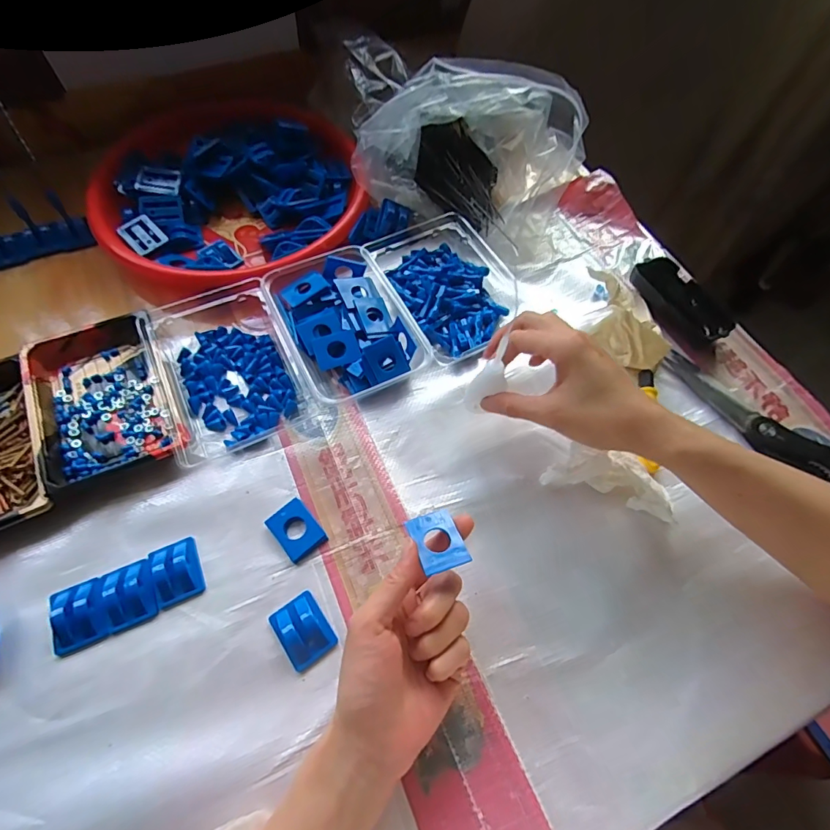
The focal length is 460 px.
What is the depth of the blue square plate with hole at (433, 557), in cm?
30.4
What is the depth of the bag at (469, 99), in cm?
51.3
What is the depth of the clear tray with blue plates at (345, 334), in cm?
44.4
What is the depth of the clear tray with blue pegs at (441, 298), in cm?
48.0
